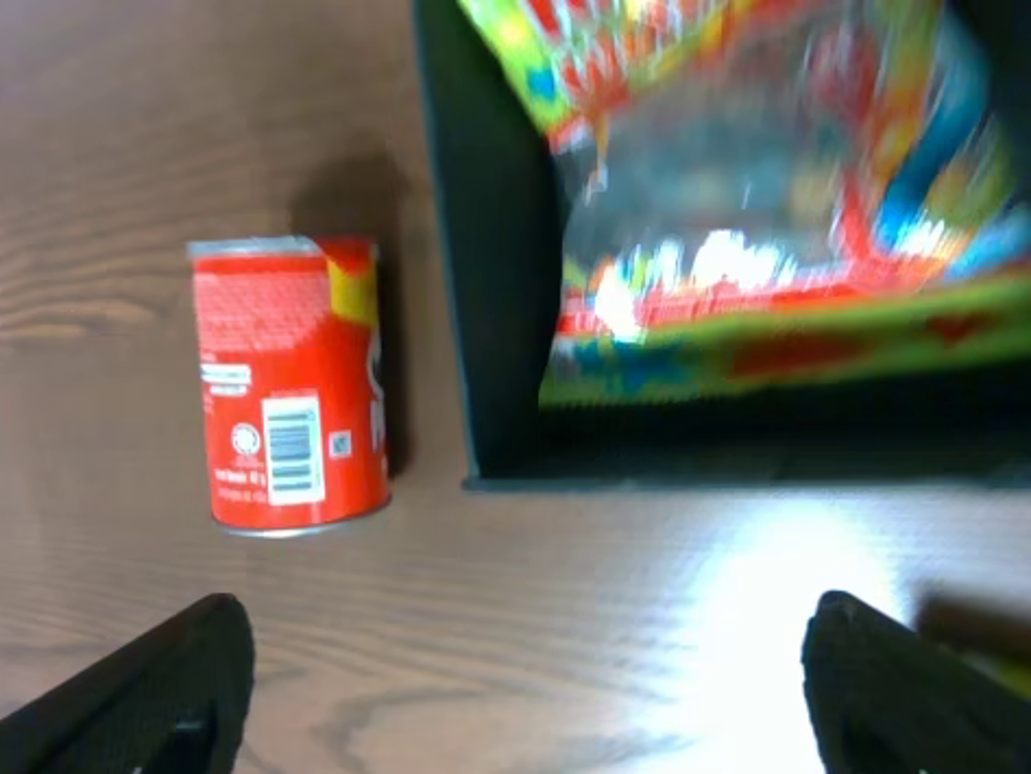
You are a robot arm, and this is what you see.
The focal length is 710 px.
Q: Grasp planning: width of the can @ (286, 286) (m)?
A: 0.060 m
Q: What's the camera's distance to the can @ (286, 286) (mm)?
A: 231 mm
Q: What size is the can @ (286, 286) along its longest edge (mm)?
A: 99 mm
